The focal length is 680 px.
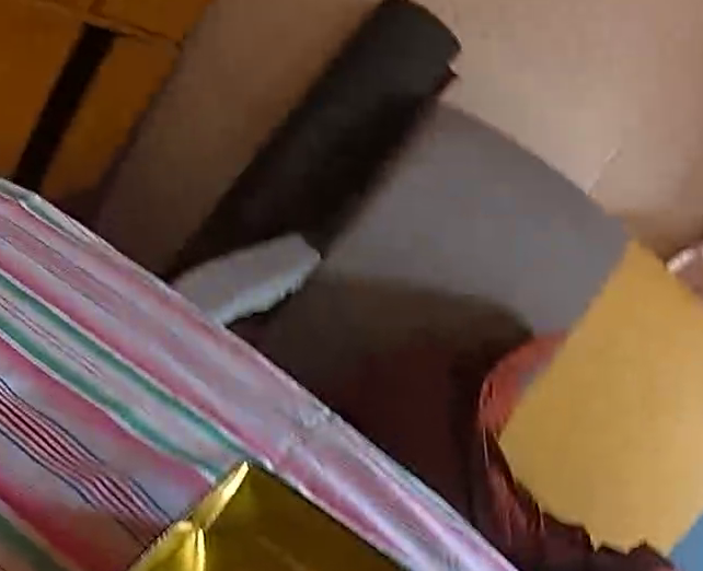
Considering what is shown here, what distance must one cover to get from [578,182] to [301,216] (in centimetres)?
55.1

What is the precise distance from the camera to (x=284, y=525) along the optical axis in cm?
32.9

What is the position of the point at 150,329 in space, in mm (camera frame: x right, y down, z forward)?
(-149, 31, 486)

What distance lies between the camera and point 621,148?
4.067 ft

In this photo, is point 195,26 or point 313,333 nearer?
point 313,333

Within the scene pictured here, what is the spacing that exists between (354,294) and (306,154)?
25.9 centimetres

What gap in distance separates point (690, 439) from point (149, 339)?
0.925 meters

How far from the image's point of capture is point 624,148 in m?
1.239

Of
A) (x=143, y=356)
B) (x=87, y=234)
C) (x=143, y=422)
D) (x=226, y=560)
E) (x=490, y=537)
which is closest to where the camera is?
(x=226, y=560)

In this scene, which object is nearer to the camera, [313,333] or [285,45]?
[313,333]

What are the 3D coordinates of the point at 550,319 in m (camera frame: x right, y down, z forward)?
(0.315, 0.037, 1.041)

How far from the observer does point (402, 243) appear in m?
1.067

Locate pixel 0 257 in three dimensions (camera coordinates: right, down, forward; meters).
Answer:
(-0.253, -0.032, 0.452)

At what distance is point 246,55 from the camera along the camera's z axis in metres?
1.322

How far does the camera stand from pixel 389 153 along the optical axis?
44.46 inches

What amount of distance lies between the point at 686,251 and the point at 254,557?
3.798ft

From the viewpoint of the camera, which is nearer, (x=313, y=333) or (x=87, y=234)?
(x=87, y=234)

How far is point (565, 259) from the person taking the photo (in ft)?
3.459

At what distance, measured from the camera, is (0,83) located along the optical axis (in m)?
0.856

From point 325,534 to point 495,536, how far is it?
1.536 feet

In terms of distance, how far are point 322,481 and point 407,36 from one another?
0.928 m

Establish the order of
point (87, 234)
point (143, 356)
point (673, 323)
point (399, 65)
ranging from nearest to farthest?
point (143, 356) < point (87, 234) < point (673, 323) < point (399, 65)

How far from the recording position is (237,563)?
1.050ft
